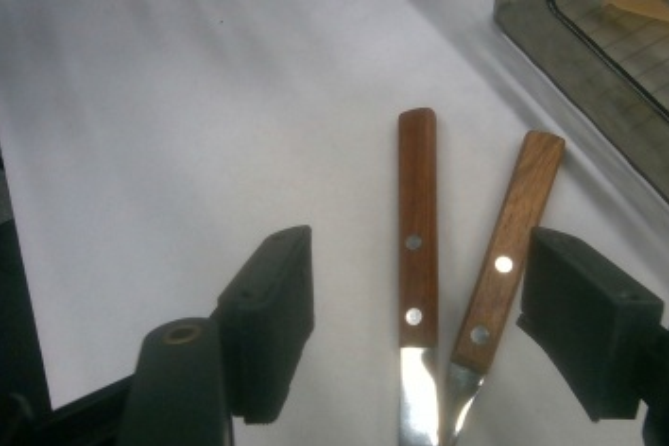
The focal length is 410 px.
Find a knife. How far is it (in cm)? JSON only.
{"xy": [541, 148], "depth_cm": 16.3}
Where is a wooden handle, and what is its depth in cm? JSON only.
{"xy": [416, 120], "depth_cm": 17.3}
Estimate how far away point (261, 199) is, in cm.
17.8
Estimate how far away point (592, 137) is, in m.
0.174
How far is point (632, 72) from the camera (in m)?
0.183
